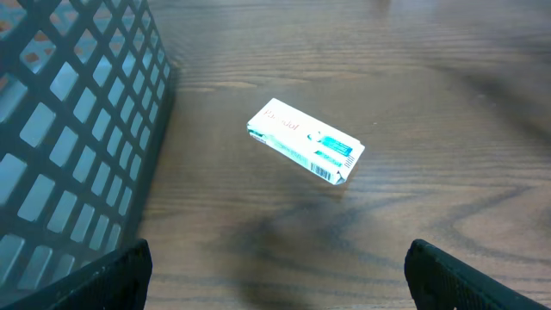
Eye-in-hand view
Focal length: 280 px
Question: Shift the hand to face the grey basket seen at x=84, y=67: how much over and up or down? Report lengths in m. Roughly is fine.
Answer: left by 0.14m, up by 0.04m

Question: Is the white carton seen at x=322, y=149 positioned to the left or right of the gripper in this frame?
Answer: right

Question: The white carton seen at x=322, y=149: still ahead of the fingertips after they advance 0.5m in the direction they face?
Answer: no

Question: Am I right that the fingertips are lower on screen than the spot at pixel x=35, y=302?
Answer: no

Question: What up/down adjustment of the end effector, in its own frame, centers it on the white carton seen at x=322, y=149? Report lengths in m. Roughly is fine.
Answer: down by 0.05m

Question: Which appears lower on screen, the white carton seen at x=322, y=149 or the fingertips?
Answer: the fingertips

